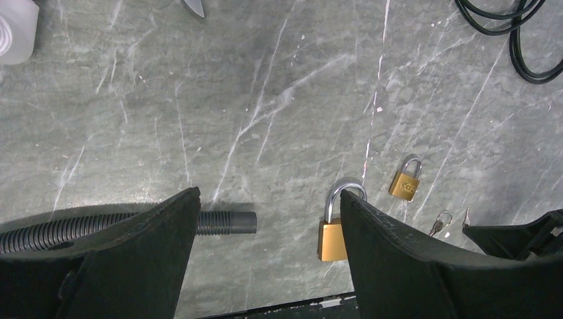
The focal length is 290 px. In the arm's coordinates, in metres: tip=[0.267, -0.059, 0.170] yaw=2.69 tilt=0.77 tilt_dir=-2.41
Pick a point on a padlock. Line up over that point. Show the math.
Padlock: at (405, 183)
Going straight down, the gripper lands at: (221, 150)
Error right in the picture ~ 0.237 m
Error up in the picture ~ -0.052 m
Picture right, in the arm's axes = (cos(yaw), sin(yaw)) = (cos(2.69), sin(2.69)) = (-0.900, 0.436)
Picture up, in the arm's axes = (-sin(yaw), cos(yaw)) = (-0.436, -0.900)
Move = error right * picture right + error up * picture up = 0.237 * (-0.900, 0.436) + (-0.052) * (-0.436, -0.900) = (-0.191, 0.150) m
Goal = tip + move = (0.267, -0.059) + (-0.191, 0.150) = (0.076, 0.091) m
Distance to move = sqrt((-0.191)**2 + 0.150**2) = 0.243 m
Lined up already (within 0.02 m)? 0.243 >= 0.02, so no
